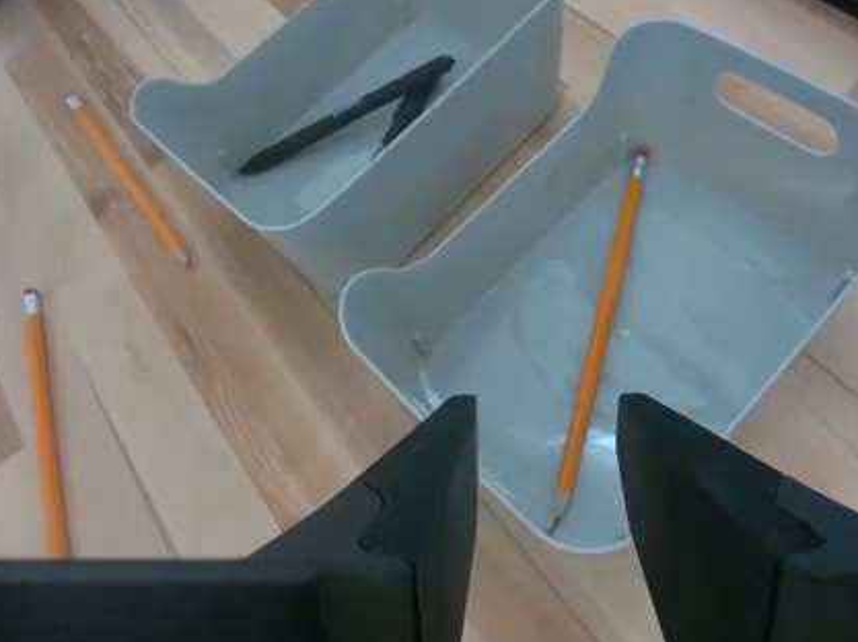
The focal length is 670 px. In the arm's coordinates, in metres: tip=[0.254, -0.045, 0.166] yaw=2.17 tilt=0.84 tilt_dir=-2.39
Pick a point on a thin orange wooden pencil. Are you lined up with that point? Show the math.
Thin orange wooden pencil: pixel (40, 379)
Going straight down, the gripper lands at: (584, 548)
Error right in the image ≈ -0.281 m
Error up in the image ≈ 0.090 m
Image right, in the arm's axes = (cos(yaw), sin(yaw)) = (cos(2.17), sin(2.17)) = (-0.564, 0.826)
Image up, in the arm's axes = (-sin(yaw), cos(yaw)) = (-0.826, -0.564)
Move = error right × image right + error up × image up = -0.281 × (-0.564, 0.826) + 0.090 × (-0.826, -0.564) = (0.084, -0.283) m
New position = tip + move = (0.254, -0.045) + (0.084, -0.283) = (0.338, -0.328) m
Distance to move = √(0.084² + (-0.283)²) = 0.295 m
Lined up (within 0.02 m)? 0.295 ≥ 0.02, so no
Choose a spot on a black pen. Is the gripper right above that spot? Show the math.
Black pen: pixel (420, 79)
Going straight down, the gripper lands at: (584, 548)
Error right in the image ≈ -0.076 m
Error up in the image ≈ 0.256 m
Image right, in the arm's axes = (cos(yaw), sin(yaw)) = (cos(2.17), sin(2.17)) = (-0.564, 0.826)
Image up, in the arm's axes = (-sin(yaw), cos(yaw)) = (-0.826, -0.564)
Move = error right × image right + error up × image up = -0.076 × (-0.564, 0.826) + 0.256 × (-0.826, -0.564) = (-0.169, -0.207) m
New position = tip + move = (0.254, -0.045) + (-0.169, -0.207) = (0.085, -0.252) m
Distance to move = √((-0.169)² + (-0.207)²) = 0.267 m
Lined up (within 0.02 m)? 0.267 ≥ 0.02, so no
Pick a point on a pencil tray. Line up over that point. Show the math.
Pencil tray: pixel (776, 208)
Going straight down, the gripper lands at: (584, 548)
Error right in the image ≈ 0.100 m
Error up in the image ≈ 0.147 m
Image right, in the arm's axes = (cos(yaw), sin(yaw)) = (cos(2.17), sin(2.17)) = (-0.564, 0.826)
Image up, in the arm's axes = (-sin(yaw), cos(yaw)) = (-0.826, -0.564)
Move = error right × image right + error up × image up = 0.100 × (-0.564, 0.826) + 0.147 × (-0.826, -0.564) = (-0.178, 0.000) m
New position = tip + move = (0.254, -0.045) + (-0.178, 0.000) = (0.076, -0.045) m
Distance to move = √((-0.178)² + 0.000²) = 0.178 m
Lined up to begin with (within 0.02 m)? 0.178 ≥ 0.02, so no
